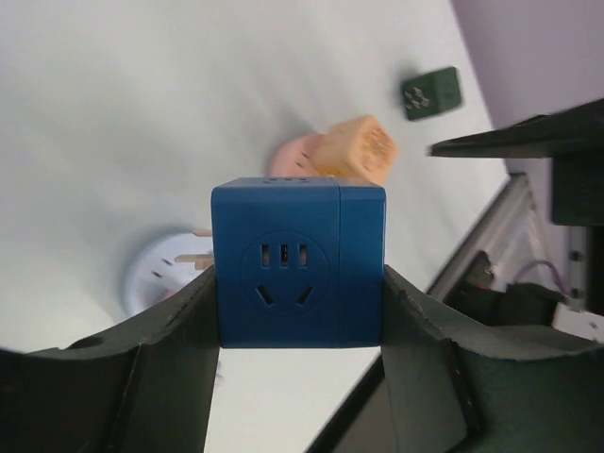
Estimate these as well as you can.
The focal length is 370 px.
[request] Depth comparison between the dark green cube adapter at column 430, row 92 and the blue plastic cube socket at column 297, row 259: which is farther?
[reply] the dark green cube adapter
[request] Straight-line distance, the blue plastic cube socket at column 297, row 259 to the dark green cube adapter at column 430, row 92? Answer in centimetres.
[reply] roughly 43.5 centimetres
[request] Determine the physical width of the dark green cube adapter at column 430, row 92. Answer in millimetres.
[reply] roughly 54 millimetres
